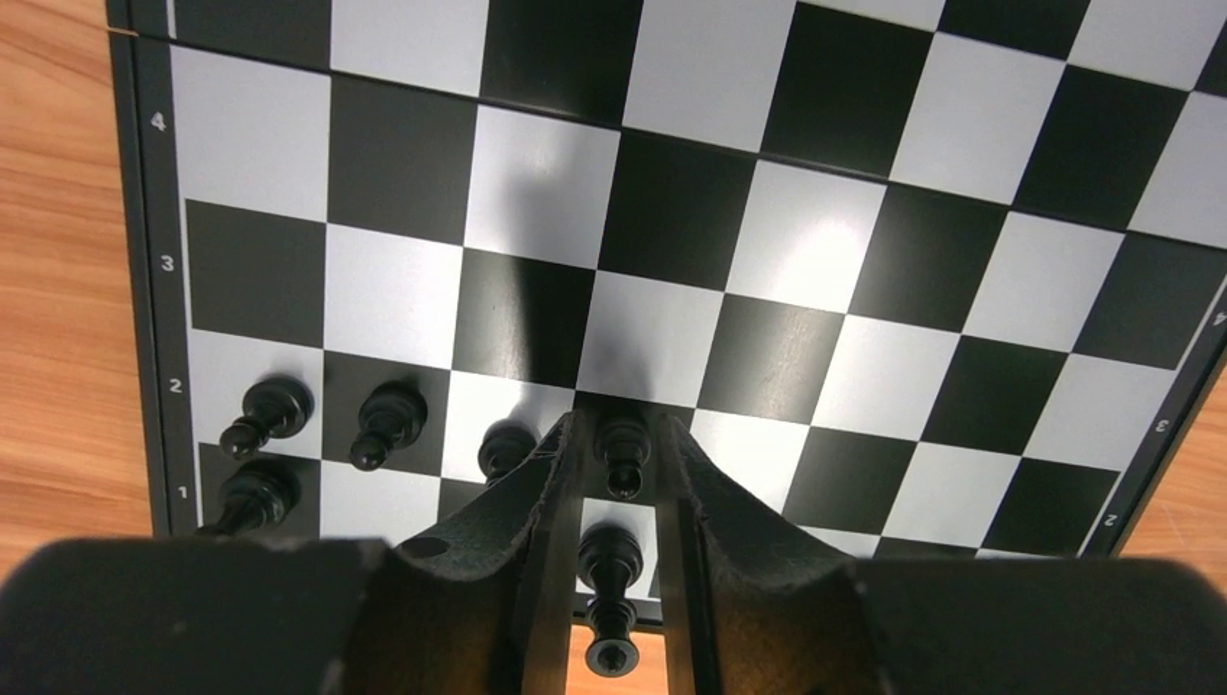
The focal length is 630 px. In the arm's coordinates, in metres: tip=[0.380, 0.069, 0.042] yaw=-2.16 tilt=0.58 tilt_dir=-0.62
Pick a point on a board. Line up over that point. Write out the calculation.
Board: at (824, 225)
Where the gripper would land: (618, 405)
Offset right in the image ≈ 0.048 m
Offset up in the image ≈ 0.047 m
Image right, in the arm's axes = (cos(yaw), sin(yaw)) = (cos(-2.16), sin(-2.16)) = (-0.556, -0.831)
Image up, in the arm's axes = (-sin(yaw), cos(yaw)) = (0.831, -0.556)
Move = offset right × image right + offset up × image up = 0.048 × (-0.556, -0.831) + 0.047 × (0.831, -0.556) = (0.012, -0.066) m
Target = tip + move = (0.380, 0.069) + (0.012, -0.066) = (0.392, 0.003) m
Distance to move = √(0.012² + (-0.066)²) = 0.067 m
Lined up to begin with (within 0.02 m)? 0.067 ≥ 0.02, so no
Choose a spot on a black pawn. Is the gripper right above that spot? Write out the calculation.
Black pawn: at (394, 409)
Where the gripper would land: (618, 405)
Offset right in the image ≈ -0.056 m
Offset up in the image ≈ 0.001 m
Image right, in the arm's axes = (cos(yaw), sin(yaw)) = (cos(-2.16), sin(-2.16)) = (-0.556, -0.831)
Image up, in the arm's axes = (-sin(yaw), cos(yaw)) = (0.831, -0.556)
Move = offset right × image right + offset up × image up = -0.056 × (-0.556, -0.831) + 0.001 × (0.831, -0.556) = (0.032, 0.046) m
Target = tip + move = (0.380, 0.069) + (0.032, 0.046) = (0.412, 0.115) m
Distance to move = √(0.032² + 0.046²) = 0.056 m
Lined up (within 0.02 m)? 0.056 ≥ 0.02, so no
